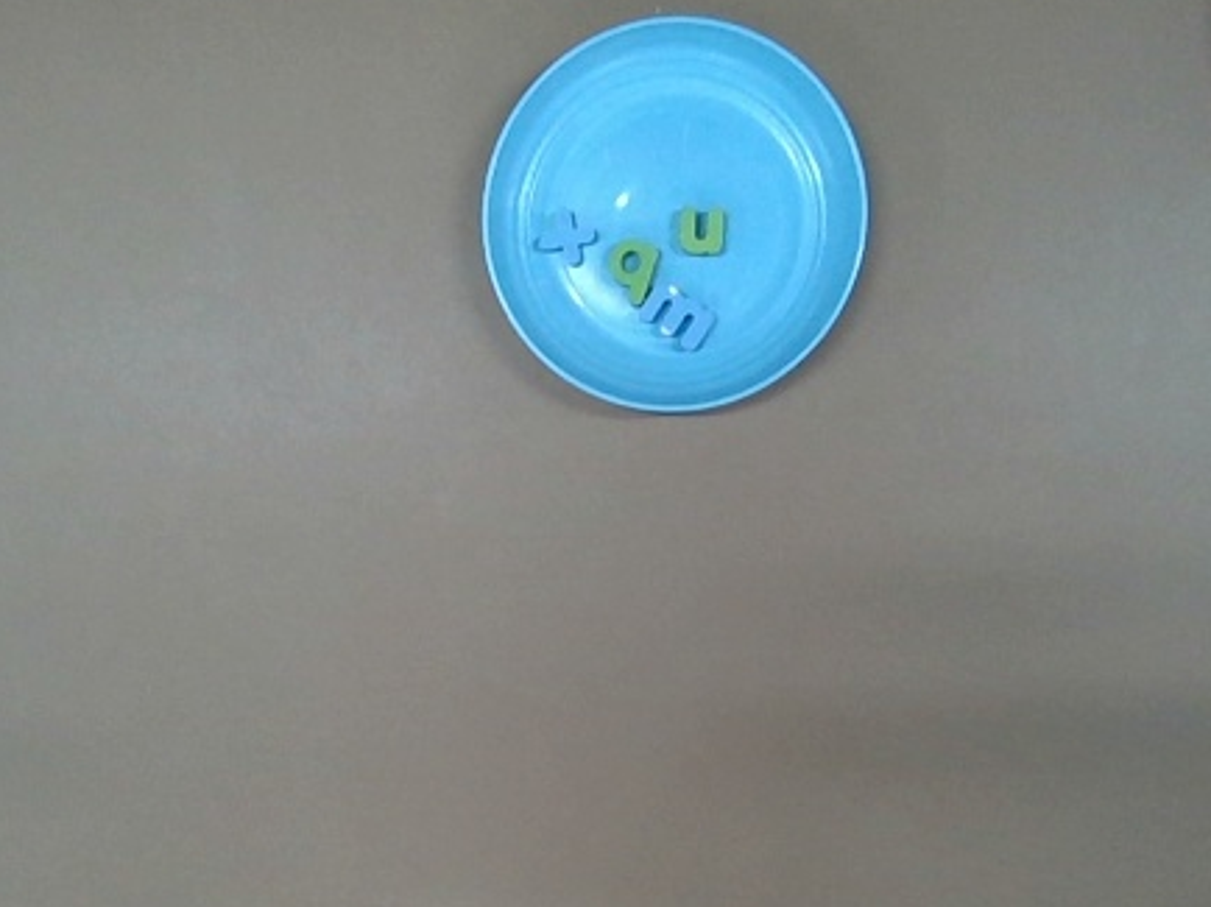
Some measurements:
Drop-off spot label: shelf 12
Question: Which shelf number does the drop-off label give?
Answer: The label gives shelf 12.

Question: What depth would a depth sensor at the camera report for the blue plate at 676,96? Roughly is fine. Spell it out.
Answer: fifty-seven centimetres

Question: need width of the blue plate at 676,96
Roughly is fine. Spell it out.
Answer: twenty centimetres

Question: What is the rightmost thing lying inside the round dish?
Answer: It's a green toy letter that looks like a "u".

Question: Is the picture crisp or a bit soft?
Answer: A bit soft and grainy.

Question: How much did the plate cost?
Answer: I can't tell what the plate cost from a photo.

